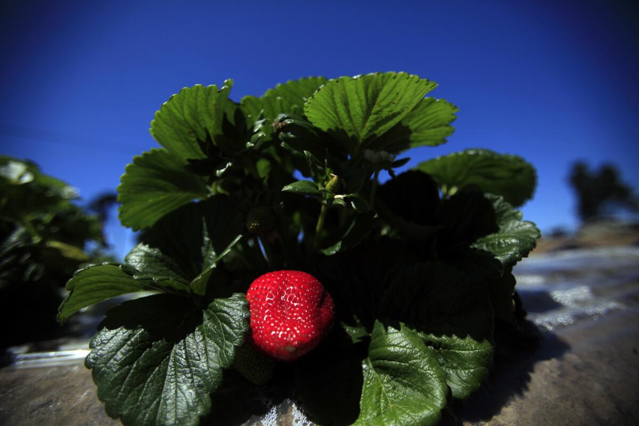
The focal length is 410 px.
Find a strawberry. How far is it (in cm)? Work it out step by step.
Pixel: (288, 313)
Endpoints: (284, 360), (293, 271)
Apparent size = √((293 − 284)² + (360 − 271)²) = 89 px
Real size ≈ 4.0 cm
Depth = focal length × real size / apparent size = 410 × 4.0 / 89 = 18.4 cm
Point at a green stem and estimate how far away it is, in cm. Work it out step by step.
Pixel: (320, 224)
Endpoints: (315, 247), (325, 204)
Apparent size = √((325 − 315)² + (247 − 204)²) = 44 px
Real size ≈ 2.3 cm
Depth = focal length × real size / apparent size = 410 × 2.3 / 44 = 21.4 cm
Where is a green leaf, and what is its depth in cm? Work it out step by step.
Pixel: (446, 320)
Endpoints: (410, 265), (484, 378)
Apparent size = √((484 − 410)² + (378 − 265)²) = 135 px
Real size ≈ 6.3 cm
Depth = focal length × real size / apparent size = 410 × 6.3 / 135 = 19.1 cm
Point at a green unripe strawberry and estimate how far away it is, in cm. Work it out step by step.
Pixel: (253, 365)
Endpoints: (237, 349), (269, 381)
Apparent size = √((269 − 237)² + (381 − 349)²) = 45 px
Real size ≈ 2.2 cm
Depth = focal length × real size / apparent size = 410 × 2.2 / 45 = 20.0 cm
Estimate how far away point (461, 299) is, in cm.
19.0
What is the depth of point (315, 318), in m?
0.178
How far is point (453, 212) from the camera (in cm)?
24.3
